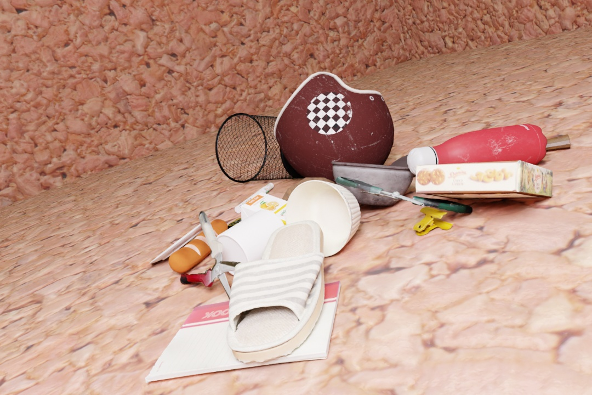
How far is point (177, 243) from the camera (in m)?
0.936
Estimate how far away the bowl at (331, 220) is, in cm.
76.6
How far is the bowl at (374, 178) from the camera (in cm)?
86.6
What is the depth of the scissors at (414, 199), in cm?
74.0
